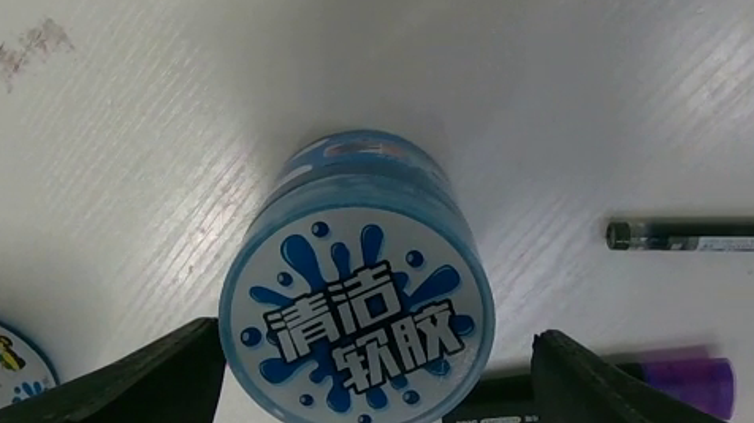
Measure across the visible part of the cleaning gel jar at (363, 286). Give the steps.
Physical size ≈ 6.1 cm
Endpoints: (222, 335), (474, 248)
Apparent size = √((474 - 222)² + (335 - 248)²) = 267 px
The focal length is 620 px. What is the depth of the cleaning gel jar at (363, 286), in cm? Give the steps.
Depth = focal length · physical size / apparent size = 620 · 6.1 / 267 = 14.2 cm
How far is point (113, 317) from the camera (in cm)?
21.7
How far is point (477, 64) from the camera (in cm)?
18.7
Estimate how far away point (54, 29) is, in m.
0.179
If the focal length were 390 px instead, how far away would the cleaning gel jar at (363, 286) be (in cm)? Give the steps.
Depth = focal length · physical size / apparent size = 390 · 6.1 / 267 = 8.9 cm
